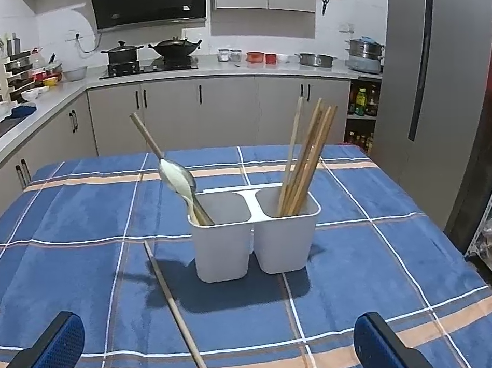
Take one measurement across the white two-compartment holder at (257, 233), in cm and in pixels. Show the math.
Real size ≈ 14.4 cm
Edges: (192, 238), (316, 221)
Size in the image = √((316 − 192)² + (238 − 221)²) = 125 px
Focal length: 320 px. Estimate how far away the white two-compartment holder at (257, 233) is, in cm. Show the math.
Distance from the camera = focal length × real size / size in the image = 320 × 14.4 / 125 = 36.9 cm
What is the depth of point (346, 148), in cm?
75.7
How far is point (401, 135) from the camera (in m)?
1.677
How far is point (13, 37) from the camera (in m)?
1.700
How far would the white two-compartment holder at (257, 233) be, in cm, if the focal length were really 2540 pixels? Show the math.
Distance from the camera = focal length × real size / size in the image = 2540 × 14.4 / 125 = 292.6 cm
